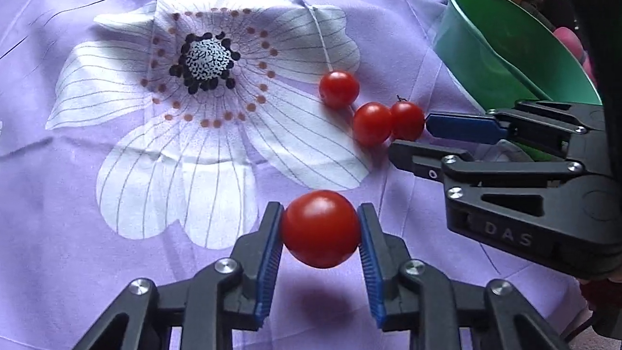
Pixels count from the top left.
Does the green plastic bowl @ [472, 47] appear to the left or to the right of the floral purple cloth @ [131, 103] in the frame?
Right.

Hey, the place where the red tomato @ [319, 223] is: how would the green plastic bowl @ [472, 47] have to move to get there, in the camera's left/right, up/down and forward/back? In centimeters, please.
Left by 11.2 cm, down by 9.8 cm and back by 9.1 cm.

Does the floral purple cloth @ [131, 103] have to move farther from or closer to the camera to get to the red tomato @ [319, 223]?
Closer.

